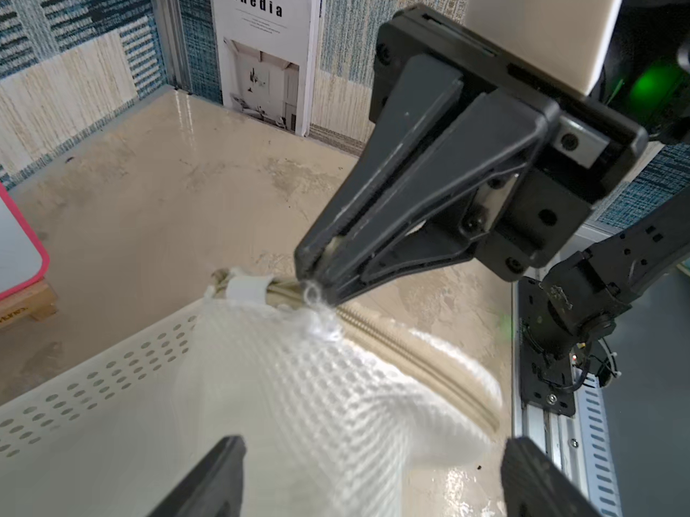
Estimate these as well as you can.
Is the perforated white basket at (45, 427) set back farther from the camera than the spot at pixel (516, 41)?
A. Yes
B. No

A. Yes

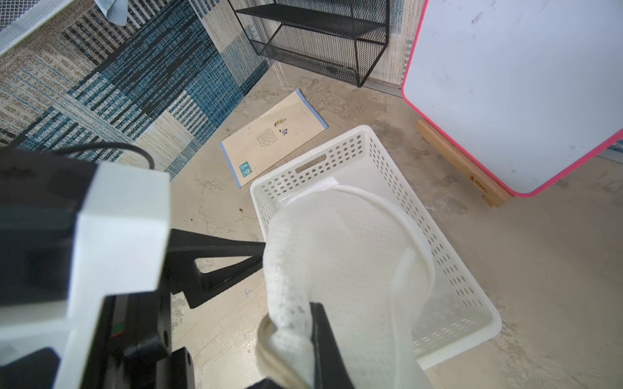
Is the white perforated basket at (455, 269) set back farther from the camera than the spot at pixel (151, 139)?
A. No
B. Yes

A. No

